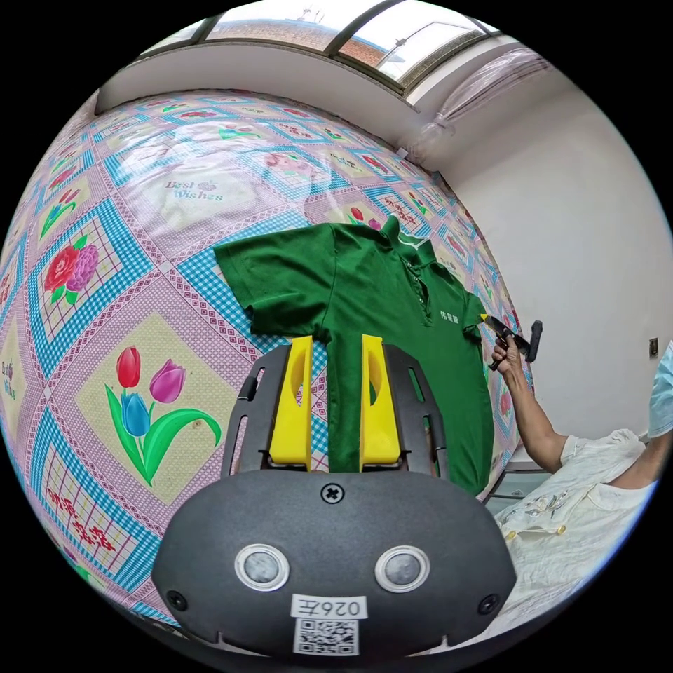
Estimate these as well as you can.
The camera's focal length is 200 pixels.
what's the gap in depth from the spot at pixel [308, 289] to the spot at pixel [456, 199]
Give it in millimetres. 932 millimeters
Distance to the spot at pixel [491, 298] exceeds distance to the spot at pixel [199, 306] by how much in millimetres? 627 millimeters
Depth of the spot at pixel [186, 321] from the viewer in millimetres? 200 millimeters
If I'm looking through this camera, how far away is the spot at pixel [397, 461] in millimetres? 63 millimeters
